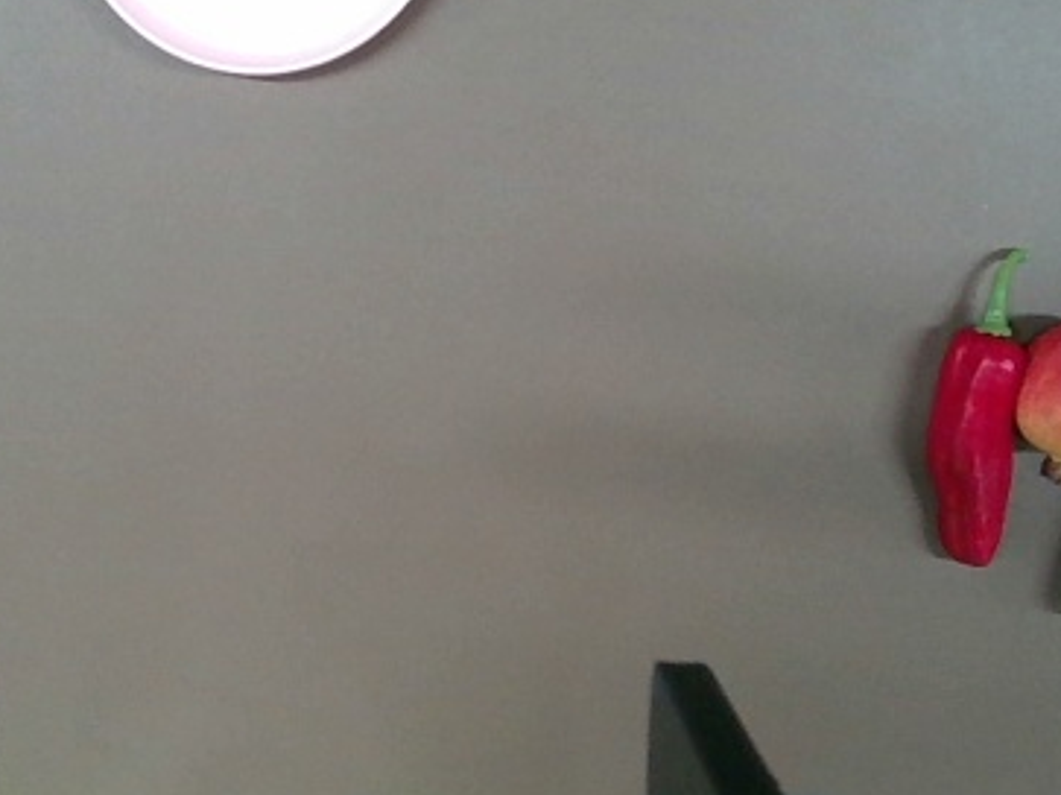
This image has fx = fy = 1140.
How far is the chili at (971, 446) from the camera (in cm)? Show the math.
True size: about 15.2 cm
Endpoints: (958, 561), (991, 285)
Size in pixels = sqrt((991 - 958)^2 + (561 - 285)^2) = 278 px
Distance from the camera = focal length * true size / size in pixels = 1140 * 15.2 / 278 = 62.3 cm
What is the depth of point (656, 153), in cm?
60.4
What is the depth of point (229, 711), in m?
0.672
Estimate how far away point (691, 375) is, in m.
0.626
